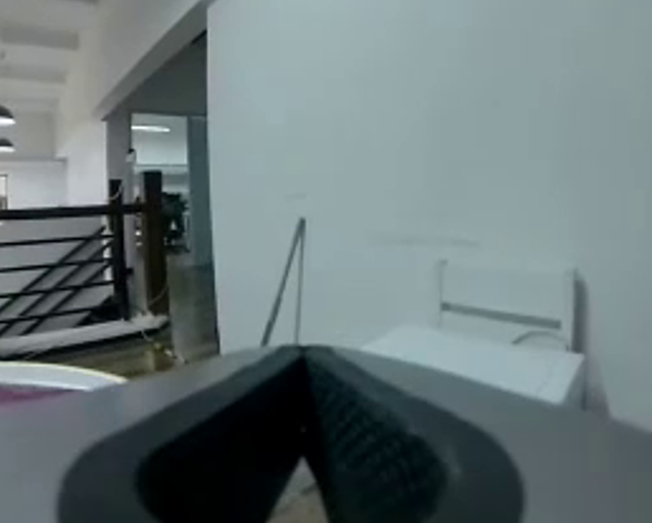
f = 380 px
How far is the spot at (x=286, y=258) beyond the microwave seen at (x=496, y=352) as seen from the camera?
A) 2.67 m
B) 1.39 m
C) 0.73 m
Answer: C) 0.73 m
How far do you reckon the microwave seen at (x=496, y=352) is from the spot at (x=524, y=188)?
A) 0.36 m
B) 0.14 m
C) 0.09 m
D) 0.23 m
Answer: A) 0.36 m
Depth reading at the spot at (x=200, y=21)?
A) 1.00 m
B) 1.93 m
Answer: B) 1.93 m
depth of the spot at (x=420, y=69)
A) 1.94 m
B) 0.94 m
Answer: B) 0.94 m
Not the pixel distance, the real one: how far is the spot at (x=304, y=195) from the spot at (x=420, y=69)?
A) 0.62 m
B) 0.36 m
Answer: A) 0.62 m
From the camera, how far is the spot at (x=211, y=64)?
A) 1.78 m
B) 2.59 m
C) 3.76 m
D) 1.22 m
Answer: A) 1.78 m
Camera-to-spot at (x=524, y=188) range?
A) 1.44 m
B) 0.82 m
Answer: B) 0.82 m
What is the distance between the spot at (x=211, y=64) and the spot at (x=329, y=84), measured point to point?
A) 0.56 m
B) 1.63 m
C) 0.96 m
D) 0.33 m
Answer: C) 0.96 m
